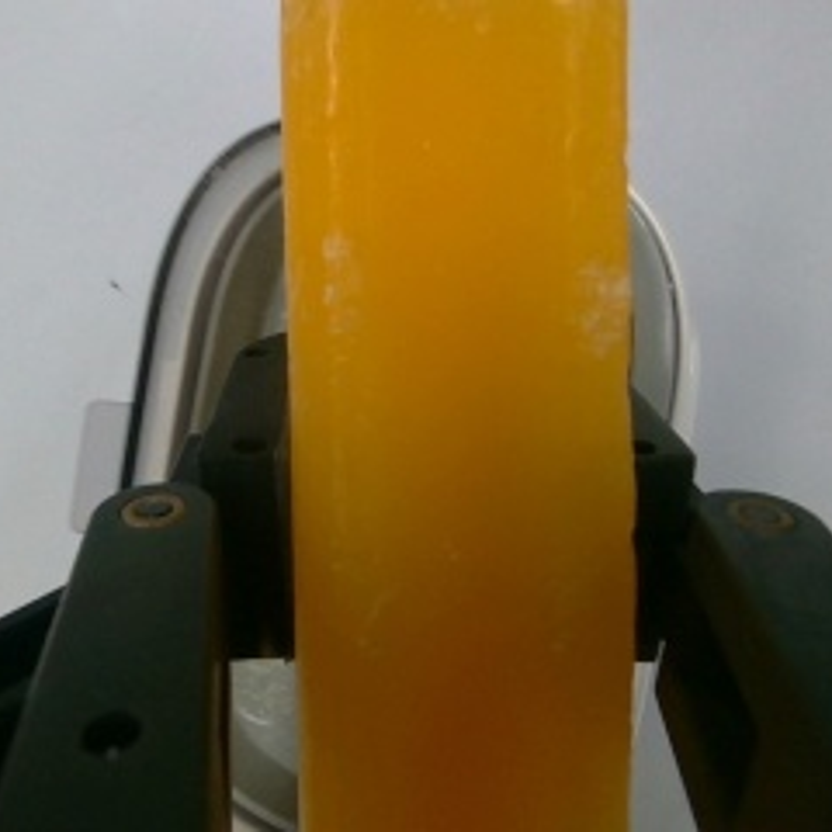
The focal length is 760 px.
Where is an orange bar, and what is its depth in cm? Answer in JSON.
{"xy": [452, 95], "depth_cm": 7.0}
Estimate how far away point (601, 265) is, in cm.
7.2
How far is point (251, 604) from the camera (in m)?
0.09
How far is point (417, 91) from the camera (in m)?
0.07
